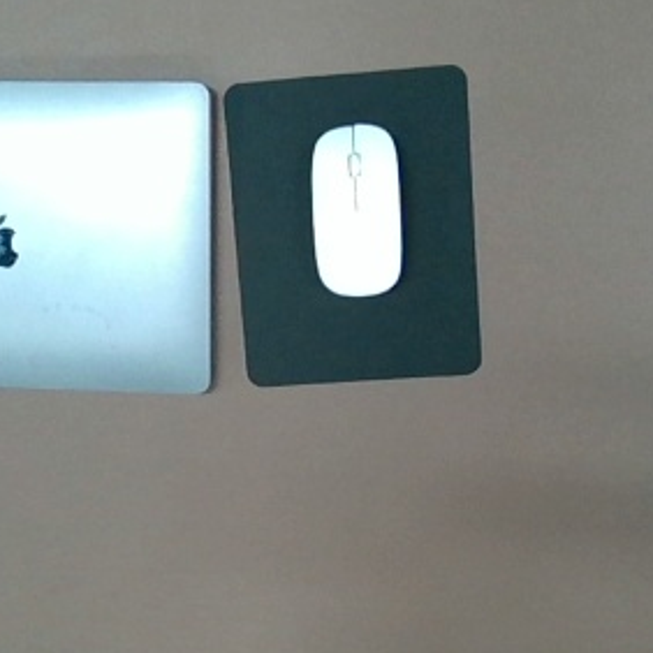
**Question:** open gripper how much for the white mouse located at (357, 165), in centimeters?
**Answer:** 5.9

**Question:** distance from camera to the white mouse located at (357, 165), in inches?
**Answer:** 23.5

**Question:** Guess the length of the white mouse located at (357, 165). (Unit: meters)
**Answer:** 0.112

